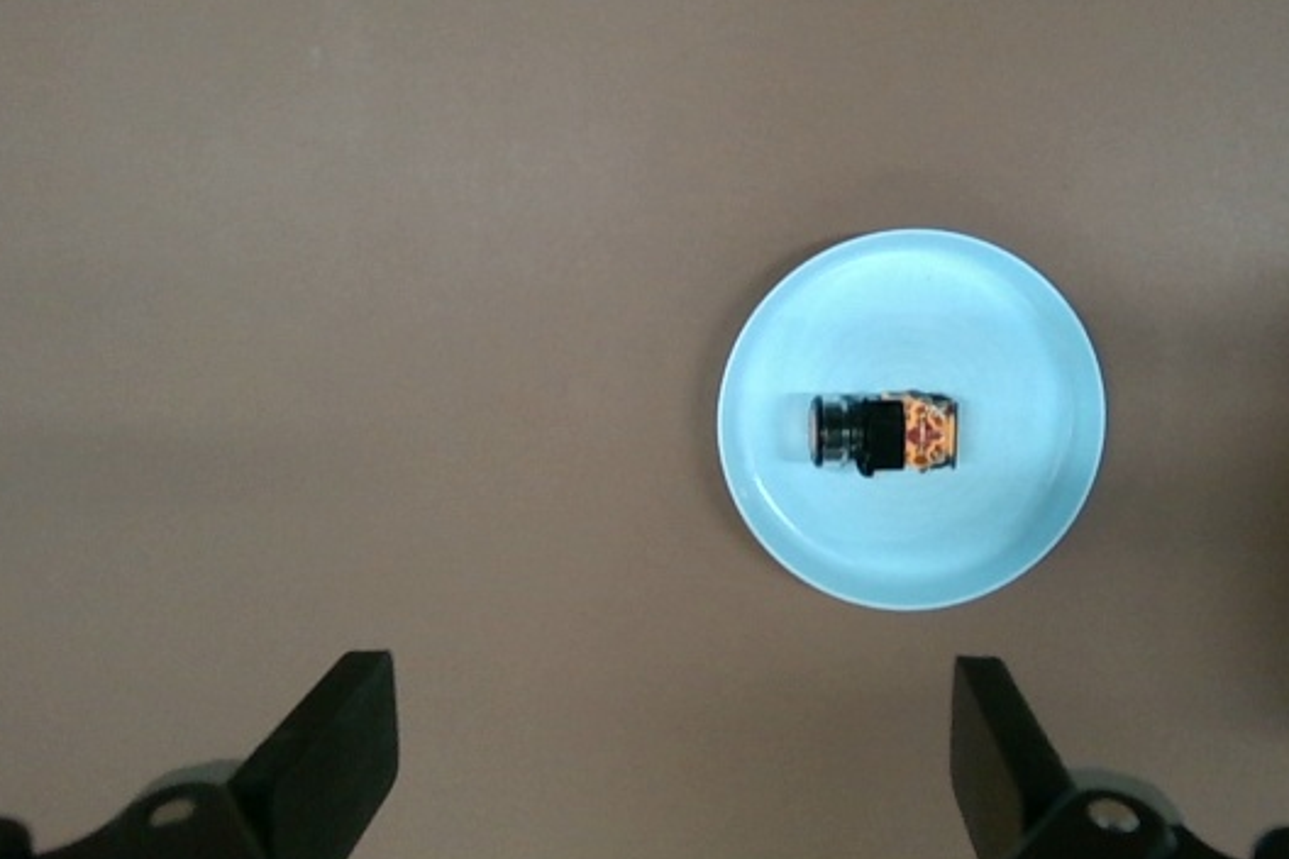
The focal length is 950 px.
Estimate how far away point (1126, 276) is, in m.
0.463
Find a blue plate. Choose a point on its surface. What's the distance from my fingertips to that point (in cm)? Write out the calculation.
Where the fingertips would meet: pixel (673, 707), depth ~ 16.4 cm
Blue plate: pixel (906, 308), depth ~ 46.1 cm
Ahead = object depth - fingertip depth = 46.1 - 16.4 = 29.7 cm
Right of the fingertips ~ 9.5 cm
Down from the fingertips ~ -8.2 cm
Total distance = sqrt(ahead**2 + right**2 + down**2) = sqrt(29.7**2 + 9.5**2 + (-8.2)**2) = 32.2 cm
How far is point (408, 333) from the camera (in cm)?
46.7
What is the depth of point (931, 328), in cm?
46.3
